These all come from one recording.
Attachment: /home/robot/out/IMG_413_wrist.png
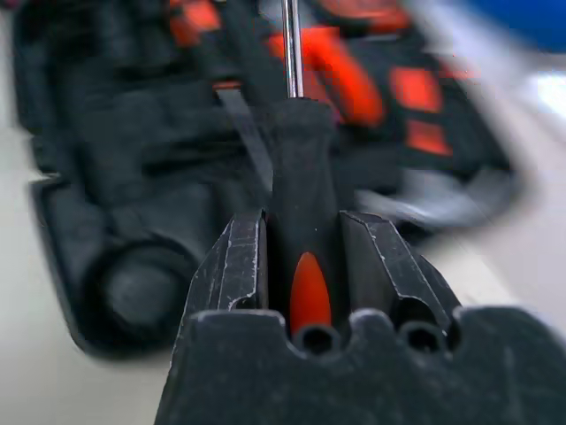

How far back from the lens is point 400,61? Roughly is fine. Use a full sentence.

Relative to the camera, point 400,61 sits at a depth of 260 millimetres.

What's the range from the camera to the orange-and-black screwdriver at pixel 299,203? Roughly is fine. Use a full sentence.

The z-distance from the camera to the orange-and-black screwdriver at pixel 299,203 is 99 millimetres.

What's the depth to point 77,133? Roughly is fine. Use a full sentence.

In this image, the depth of point 77,133 is roughly 202 millimetres.

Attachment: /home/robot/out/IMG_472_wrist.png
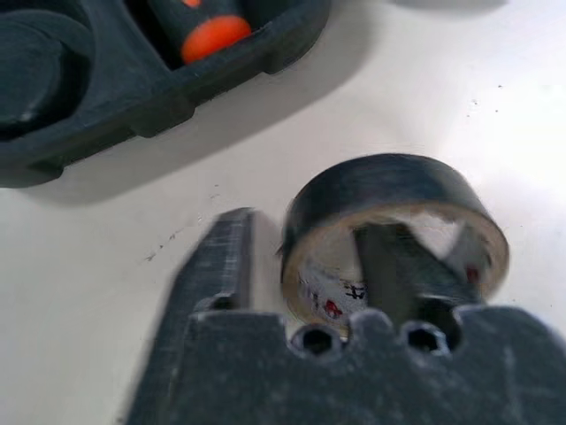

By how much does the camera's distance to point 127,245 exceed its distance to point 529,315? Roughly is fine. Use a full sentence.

Along the optical axis, point 127,245 lies beyond point 529,315 by 62 millimetres.

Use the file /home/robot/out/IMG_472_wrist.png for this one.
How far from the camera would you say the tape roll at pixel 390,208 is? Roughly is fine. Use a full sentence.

The distance from the camera to the tape roll at pixel 390,208 is 79 millimetres.

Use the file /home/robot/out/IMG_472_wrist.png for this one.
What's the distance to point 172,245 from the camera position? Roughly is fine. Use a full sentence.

Looking through the camera, point 172,245 is about 122 millimetres away.

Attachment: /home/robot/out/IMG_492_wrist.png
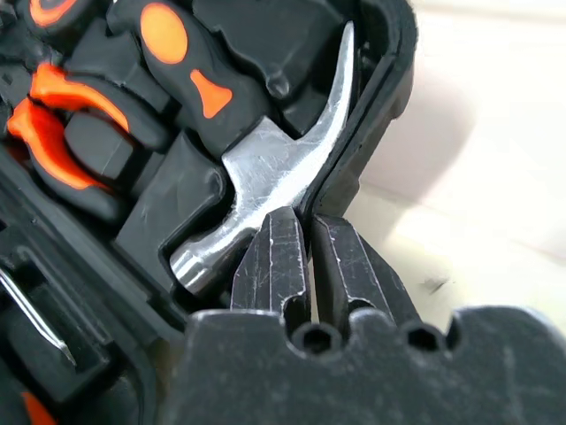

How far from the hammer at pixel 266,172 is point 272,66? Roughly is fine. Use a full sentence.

The distance from point 272,66 to the hammer at pixel 266,172 is 38 millimetres.

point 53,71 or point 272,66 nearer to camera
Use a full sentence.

Comparing how far point 53,71 and point 272,66 are from the camera, the nearer is point 272,66.

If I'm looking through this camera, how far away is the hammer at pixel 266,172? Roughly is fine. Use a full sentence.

The camera is separated from the hammer at pixel 266,172 by 121 millimetres.

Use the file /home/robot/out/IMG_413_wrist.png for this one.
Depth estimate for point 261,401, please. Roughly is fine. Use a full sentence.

Seen from the camera, point 261,401 lies at a depth of 48 millimetres.

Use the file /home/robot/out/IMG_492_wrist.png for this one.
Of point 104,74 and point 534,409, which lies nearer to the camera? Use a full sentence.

Of the two, point 104,74 and point 534,409, the one nearest the camera is point 534,409.

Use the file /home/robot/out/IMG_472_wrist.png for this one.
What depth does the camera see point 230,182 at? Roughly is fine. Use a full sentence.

Point 230,182 sits 125 millimetres from the camera.

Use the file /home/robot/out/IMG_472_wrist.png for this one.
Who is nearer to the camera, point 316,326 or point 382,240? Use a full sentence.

From the camera's viewpoint, the closer of point 316,326 and point 382,240 is point 316,326.

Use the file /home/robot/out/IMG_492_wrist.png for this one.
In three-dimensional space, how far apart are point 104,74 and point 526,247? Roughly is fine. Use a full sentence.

The vector from point 104,74 to point 526,247 has a length of 188 millimetres.

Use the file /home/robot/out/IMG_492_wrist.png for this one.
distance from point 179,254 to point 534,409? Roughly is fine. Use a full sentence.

Point 179,254 and point 534,409 are 108 millimetres apart.

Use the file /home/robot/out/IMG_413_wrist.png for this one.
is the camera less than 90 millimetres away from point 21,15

nope

